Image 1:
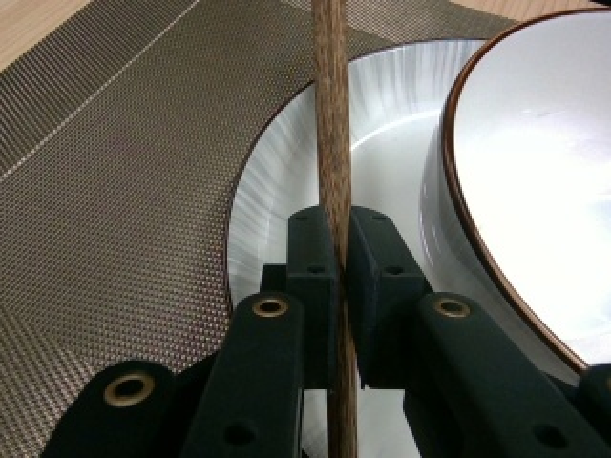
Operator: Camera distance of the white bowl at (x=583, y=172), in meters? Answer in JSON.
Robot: {"estimate_m": 0.135}
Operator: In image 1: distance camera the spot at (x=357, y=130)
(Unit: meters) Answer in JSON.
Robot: {"estimate_m": 0.169}
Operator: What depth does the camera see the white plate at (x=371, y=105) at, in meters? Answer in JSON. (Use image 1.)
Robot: {"estimate_m": 0.169}
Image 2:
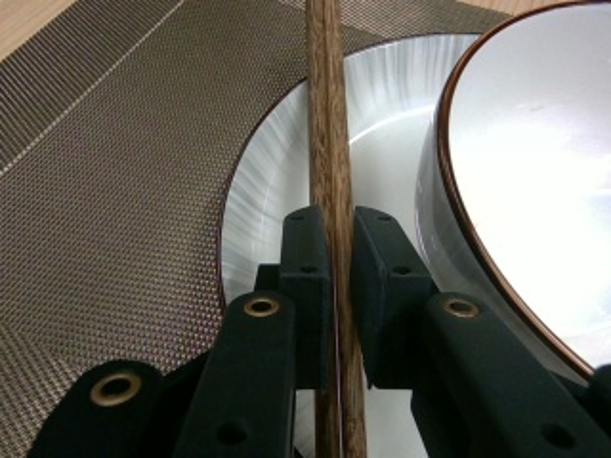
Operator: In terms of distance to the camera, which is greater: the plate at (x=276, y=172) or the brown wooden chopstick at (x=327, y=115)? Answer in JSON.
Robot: {"estimate": "plate"}
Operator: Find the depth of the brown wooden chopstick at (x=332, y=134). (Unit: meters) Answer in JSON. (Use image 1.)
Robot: {"estimate_m": 0.112}
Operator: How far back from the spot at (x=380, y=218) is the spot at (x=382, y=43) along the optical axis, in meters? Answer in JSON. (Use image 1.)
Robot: {"estimate_m": 0.117}
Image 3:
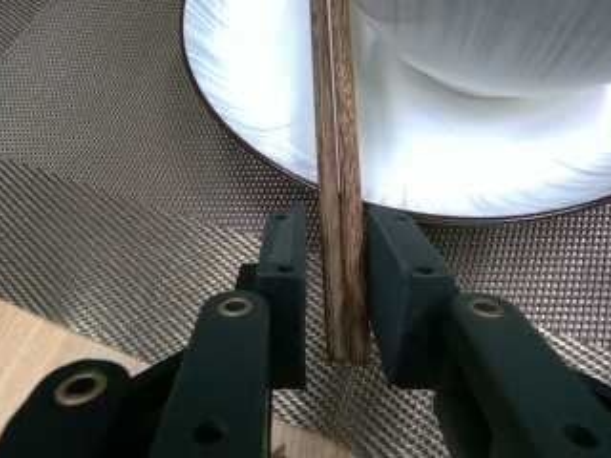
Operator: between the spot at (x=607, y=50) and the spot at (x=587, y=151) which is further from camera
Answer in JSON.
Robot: {"estimate": "spot at (x=587, y=151)"}
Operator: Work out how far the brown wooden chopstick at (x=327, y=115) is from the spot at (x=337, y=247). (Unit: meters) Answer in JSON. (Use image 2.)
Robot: {"estimate_m": 0.041}
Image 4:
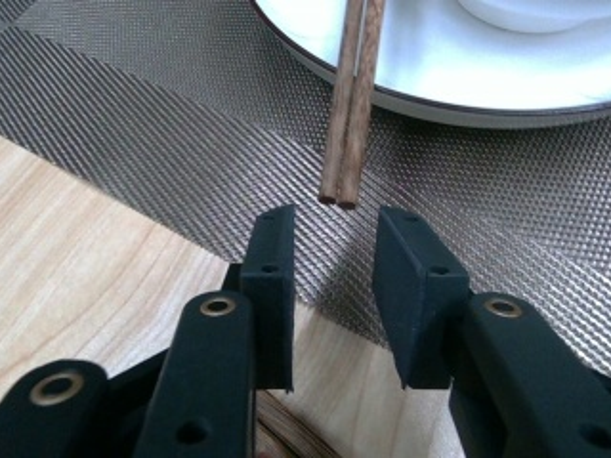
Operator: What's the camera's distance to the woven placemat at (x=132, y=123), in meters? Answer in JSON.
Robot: {"estimate_m": 0.162}
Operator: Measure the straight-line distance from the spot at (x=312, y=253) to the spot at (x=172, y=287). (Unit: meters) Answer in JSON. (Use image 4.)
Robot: {"estimate_m": 0.046}
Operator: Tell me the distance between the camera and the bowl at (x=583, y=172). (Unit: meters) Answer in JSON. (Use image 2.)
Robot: {"estimate_m": 0.133}
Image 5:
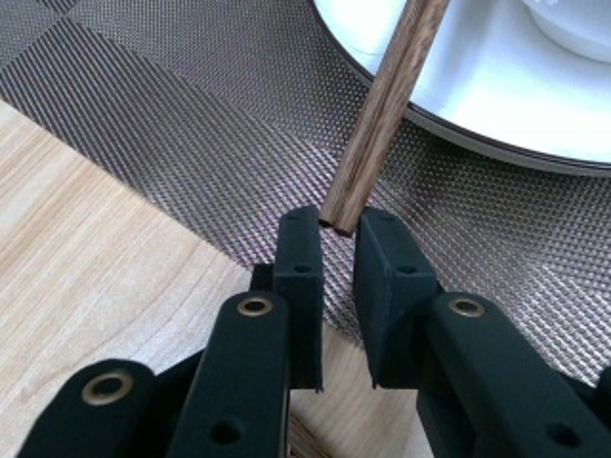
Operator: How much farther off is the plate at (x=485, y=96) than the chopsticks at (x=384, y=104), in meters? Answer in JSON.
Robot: {"estimate_m": 0.044}
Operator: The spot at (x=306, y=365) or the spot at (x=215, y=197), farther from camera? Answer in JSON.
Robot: {"estimate": "spot at (x=215, y=197)"}
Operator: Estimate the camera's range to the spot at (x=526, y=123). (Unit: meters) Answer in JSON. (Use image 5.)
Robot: {"estimate_m": 0.134}
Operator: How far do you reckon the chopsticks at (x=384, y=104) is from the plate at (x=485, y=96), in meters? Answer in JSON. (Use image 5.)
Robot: {"estimate_m": 0.063}
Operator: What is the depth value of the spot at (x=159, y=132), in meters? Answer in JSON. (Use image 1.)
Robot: {"estimate_m": 0.186}
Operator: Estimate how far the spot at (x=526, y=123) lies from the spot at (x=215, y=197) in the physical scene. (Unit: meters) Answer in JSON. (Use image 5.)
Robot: {"estimate_m": 0.106}
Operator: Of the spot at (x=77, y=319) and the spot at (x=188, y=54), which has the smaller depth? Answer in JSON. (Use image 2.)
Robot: {"estimate": "spot at (x=77, y=319)"}
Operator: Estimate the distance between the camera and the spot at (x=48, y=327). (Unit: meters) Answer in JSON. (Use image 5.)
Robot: {"estimate_m": 0.134}
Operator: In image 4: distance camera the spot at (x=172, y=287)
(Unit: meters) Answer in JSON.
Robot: {"estimate_m": 0.131}
